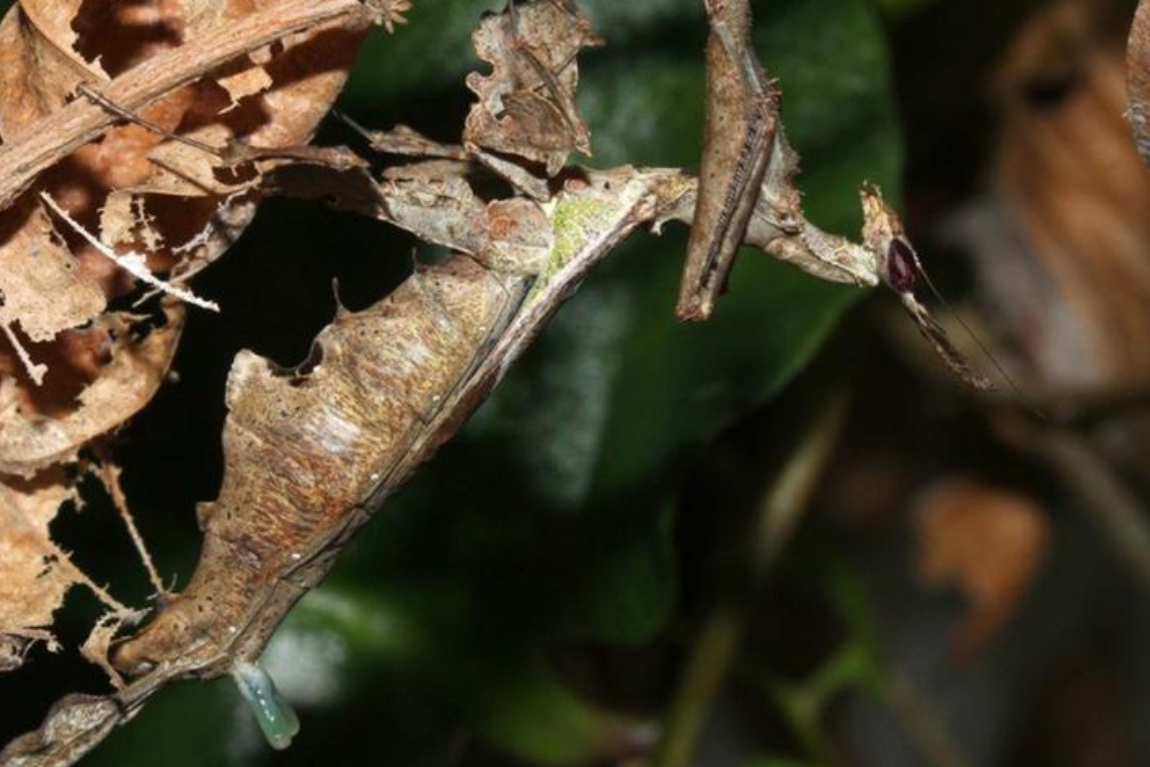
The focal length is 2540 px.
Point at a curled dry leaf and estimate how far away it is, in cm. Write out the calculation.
Pixel: (981, 550)
Edges: (971, 480), (990, 637)
Apparent size = √((990 − 971)² + (637 − 480)²) = 158 px
Actual size ≈ 1.2 cm
Depth = focal length × actual size ÷ apparent size = 2540 × 1.2 ÷ 158 = 19.3 cm
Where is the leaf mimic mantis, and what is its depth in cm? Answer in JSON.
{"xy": [447, 343], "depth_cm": 11.8}
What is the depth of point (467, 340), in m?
0.118
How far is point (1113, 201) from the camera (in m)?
0.187
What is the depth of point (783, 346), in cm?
12.7
